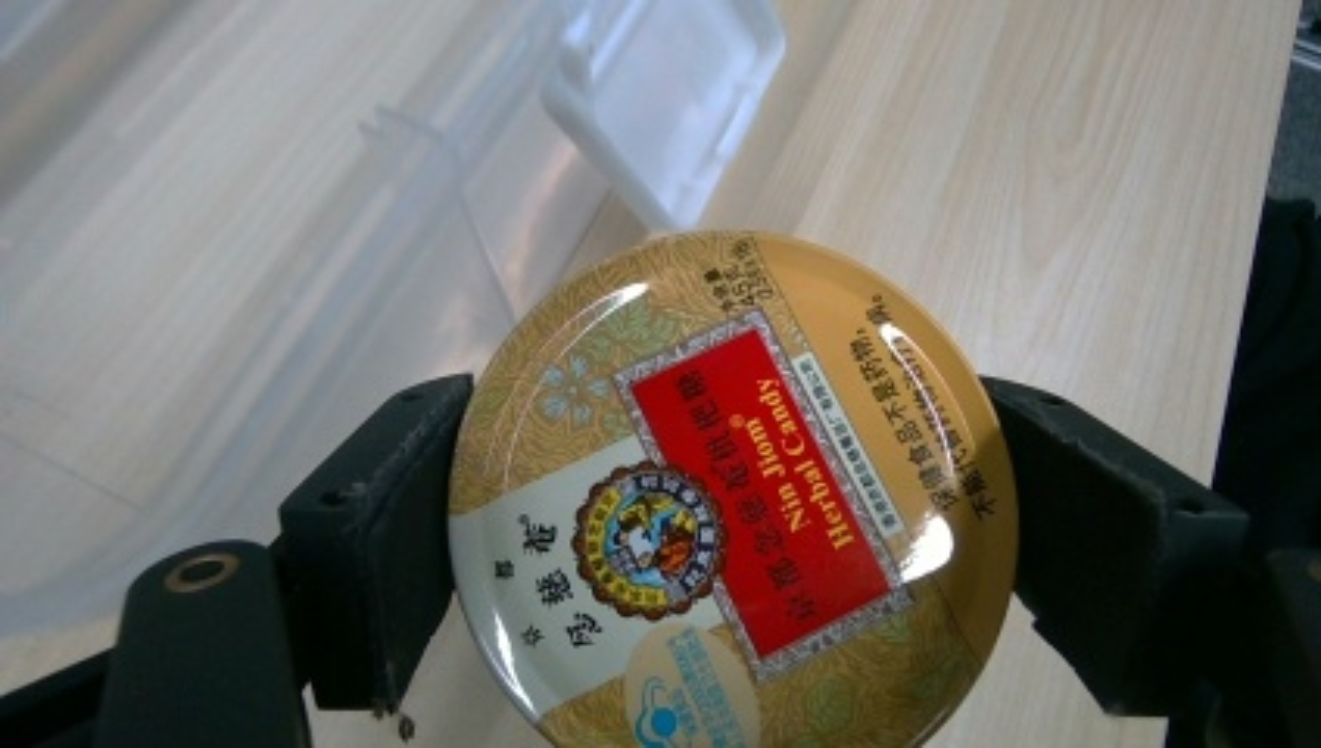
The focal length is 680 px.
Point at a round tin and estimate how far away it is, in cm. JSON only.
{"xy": [736, 506], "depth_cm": 7.6}
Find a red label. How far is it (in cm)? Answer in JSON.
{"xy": [718, 403], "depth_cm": 7.7}
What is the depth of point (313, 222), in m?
0.219
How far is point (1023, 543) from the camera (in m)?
0.083
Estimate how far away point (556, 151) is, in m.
0.232
